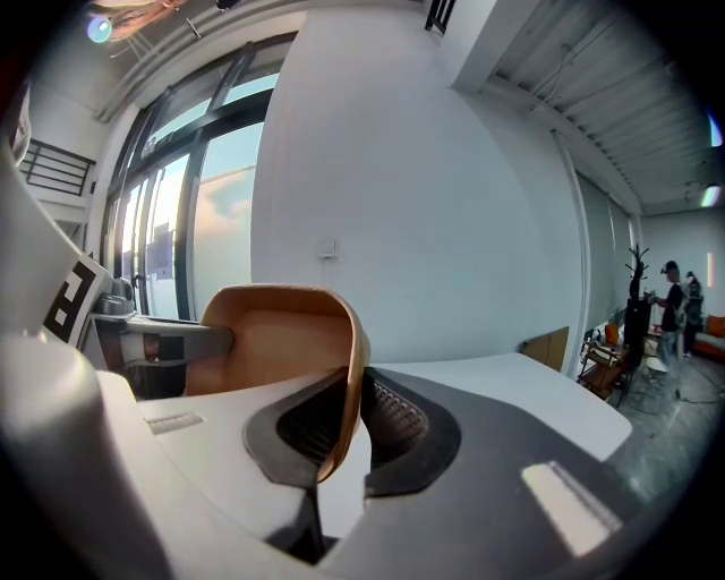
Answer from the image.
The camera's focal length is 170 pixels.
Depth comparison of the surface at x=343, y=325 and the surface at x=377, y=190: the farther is the surface at x=377, y=190.
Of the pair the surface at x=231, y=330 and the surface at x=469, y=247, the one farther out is the surface at x=469, y=247.
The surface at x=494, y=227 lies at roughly 71.5 cm from the camera.
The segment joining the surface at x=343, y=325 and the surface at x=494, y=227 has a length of 96.2 cm.
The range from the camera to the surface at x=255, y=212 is 69.6 cm.
